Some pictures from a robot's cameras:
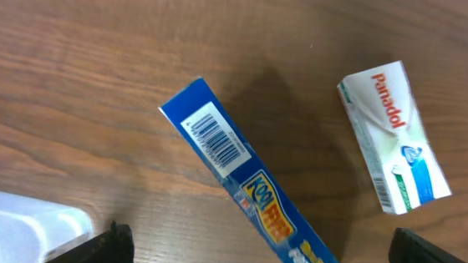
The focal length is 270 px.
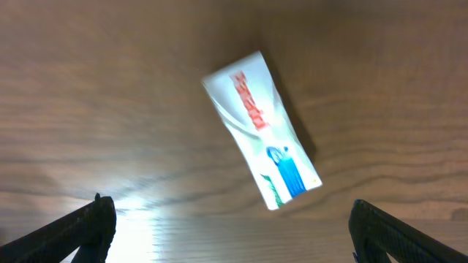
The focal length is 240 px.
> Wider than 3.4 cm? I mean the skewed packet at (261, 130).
yes
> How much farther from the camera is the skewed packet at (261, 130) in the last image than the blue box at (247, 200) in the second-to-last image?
5.8 cm
